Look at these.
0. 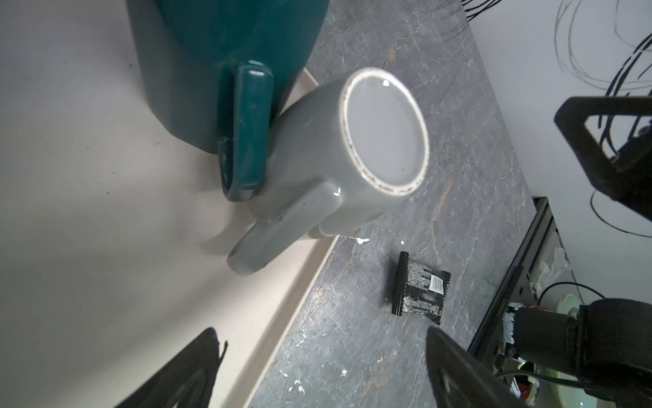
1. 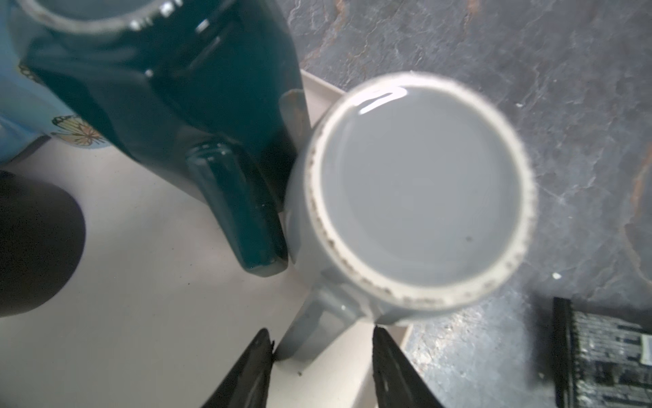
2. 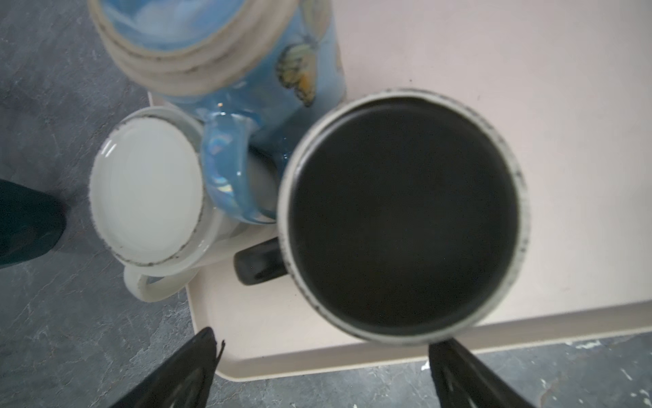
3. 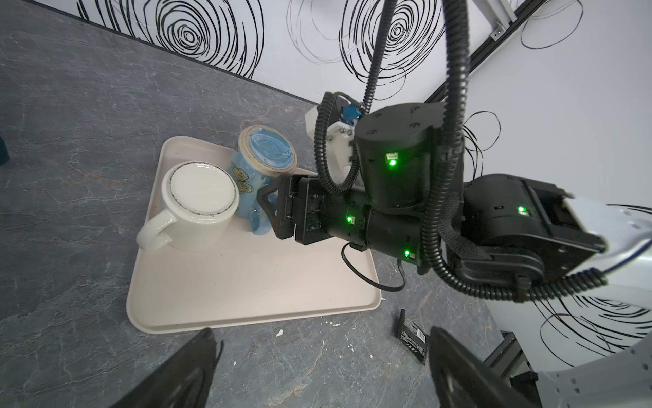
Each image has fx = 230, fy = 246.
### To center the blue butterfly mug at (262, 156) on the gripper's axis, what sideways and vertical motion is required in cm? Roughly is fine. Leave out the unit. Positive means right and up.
(-8, 1)

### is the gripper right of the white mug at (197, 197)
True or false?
True.

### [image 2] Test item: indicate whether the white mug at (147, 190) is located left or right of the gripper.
left

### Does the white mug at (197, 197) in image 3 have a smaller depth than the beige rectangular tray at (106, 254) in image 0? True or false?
False.

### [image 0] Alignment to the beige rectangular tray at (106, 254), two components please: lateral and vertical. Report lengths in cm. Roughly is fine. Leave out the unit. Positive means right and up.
(-12, 1)

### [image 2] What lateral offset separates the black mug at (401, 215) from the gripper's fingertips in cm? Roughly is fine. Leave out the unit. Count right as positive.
3

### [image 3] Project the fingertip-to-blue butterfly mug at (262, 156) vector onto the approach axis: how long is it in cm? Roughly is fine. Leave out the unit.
23

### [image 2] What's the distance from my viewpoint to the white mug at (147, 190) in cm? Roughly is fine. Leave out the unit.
11

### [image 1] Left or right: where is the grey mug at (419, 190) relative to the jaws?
right

